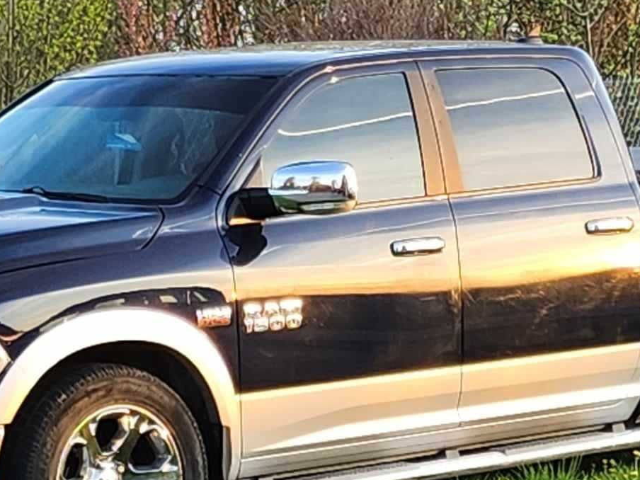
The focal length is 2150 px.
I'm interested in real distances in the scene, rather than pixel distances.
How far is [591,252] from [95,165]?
2.06 metres

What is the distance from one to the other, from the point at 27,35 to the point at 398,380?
10.0 m

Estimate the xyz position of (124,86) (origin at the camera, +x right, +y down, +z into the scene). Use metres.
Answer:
(-0.79, -0.63, 8.80)

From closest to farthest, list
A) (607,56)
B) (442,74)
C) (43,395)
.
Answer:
(43,395) < (442,74) < (607,56)

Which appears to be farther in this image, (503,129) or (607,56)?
(607,56)

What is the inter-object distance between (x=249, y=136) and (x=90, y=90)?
3.48 ft

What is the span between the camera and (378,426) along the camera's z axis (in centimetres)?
823

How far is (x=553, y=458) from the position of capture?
897 centimetres

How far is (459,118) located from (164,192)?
138 centimetres

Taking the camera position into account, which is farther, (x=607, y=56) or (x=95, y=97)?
(x=607, y=56)

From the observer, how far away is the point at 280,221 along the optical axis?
8.02 m

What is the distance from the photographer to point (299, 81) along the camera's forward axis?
8.35 m

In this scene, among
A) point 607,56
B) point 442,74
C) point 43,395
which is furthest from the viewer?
point 607,56

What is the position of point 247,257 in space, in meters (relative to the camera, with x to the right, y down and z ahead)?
(-0.26, 0.06, 7.86)

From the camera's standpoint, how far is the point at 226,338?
776 cm

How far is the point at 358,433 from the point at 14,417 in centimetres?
151

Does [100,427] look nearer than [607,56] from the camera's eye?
Yes

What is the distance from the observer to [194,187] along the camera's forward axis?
8007mm

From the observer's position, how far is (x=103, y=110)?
28.4ft

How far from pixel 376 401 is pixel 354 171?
88cm

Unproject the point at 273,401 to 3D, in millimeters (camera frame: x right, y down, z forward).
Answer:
(-170, 591, 7892)

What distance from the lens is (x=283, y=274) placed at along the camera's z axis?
791 cm

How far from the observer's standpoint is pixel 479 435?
8593mm
